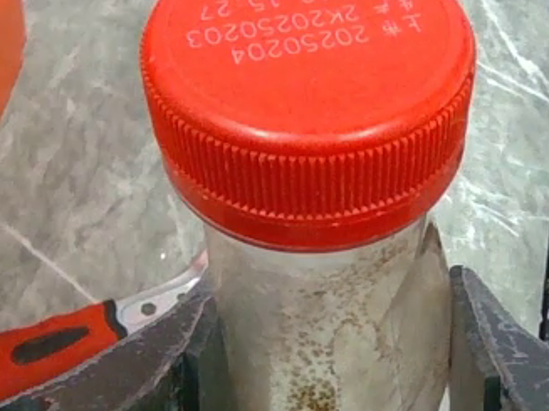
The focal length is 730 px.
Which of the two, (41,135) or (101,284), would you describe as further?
(41,135)

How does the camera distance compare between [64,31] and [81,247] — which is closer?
[81,247]

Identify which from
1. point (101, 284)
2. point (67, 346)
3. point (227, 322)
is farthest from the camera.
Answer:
point (101, 284)

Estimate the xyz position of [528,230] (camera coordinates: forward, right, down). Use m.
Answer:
(0.512, 0.186, 0.019)

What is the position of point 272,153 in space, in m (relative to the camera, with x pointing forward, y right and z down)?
(0.072, 0.000, -0.005)

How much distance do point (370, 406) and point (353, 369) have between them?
10 millimetres

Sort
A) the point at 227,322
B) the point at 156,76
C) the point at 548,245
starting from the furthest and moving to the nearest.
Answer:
the point at 548,245 → the point at 227,322 → the point at 156,76

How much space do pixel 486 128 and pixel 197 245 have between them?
24.6cm

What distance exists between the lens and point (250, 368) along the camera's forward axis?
114 millimetres

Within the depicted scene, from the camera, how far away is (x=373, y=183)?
7.6cm

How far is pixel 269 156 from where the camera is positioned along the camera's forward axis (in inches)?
2.83

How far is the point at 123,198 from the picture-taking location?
19.54 inches

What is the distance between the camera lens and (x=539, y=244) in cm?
50.7

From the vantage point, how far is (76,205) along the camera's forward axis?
49.0 centimetres

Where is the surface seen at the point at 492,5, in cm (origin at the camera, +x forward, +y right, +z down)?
(64.1, 20.0, -18.4)

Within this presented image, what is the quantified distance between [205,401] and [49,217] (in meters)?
0.413

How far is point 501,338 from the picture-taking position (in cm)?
9.8

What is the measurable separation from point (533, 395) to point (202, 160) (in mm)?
45

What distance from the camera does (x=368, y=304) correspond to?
0.320ft

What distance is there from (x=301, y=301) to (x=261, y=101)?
0.032 m

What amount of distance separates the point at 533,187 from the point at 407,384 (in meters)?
0.459

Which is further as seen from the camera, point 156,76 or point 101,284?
point 101,284

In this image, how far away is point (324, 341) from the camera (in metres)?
0.100
